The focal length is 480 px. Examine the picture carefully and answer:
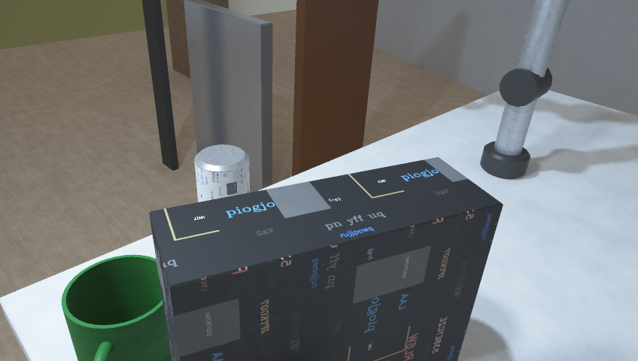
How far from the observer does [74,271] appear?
20.33 inches

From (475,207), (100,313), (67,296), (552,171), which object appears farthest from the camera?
(552,171)

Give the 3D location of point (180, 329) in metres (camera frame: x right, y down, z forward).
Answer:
(-0.059, 0.063, 0.207)

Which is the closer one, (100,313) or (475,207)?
(475,207)

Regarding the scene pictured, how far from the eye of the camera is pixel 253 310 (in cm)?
22.0

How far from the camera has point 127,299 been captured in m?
0.421

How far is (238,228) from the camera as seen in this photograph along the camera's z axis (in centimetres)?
22.9

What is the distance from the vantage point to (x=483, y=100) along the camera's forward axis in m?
1.033

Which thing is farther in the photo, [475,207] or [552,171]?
[552,171]

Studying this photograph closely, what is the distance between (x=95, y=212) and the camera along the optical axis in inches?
84.66

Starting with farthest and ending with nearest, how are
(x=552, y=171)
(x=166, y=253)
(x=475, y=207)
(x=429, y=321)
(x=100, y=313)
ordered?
(x=552, y=171) > (x=100, y=313) > (x=429, y=321) > (x=475, y=207) > (x=166, y=253)

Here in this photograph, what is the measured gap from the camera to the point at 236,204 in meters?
0.247

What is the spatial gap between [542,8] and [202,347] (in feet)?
2.008

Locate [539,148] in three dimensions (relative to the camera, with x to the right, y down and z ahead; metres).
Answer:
(0.384, -0.056, 0.841)

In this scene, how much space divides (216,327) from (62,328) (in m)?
0.312

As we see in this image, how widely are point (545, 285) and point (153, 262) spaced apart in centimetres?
41.4

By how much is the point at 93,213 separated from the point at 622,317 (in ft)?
6.905

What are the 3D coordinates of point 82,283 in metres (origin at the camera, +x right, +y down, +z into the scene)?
(-0.187, 0.082, 0.382)

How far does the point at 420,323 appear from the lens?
0.284 meters

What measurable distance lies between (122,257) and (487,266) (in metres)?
0.392

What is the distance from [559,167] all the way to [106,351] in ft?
2.340

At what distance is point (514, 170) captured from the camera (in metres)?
0.728
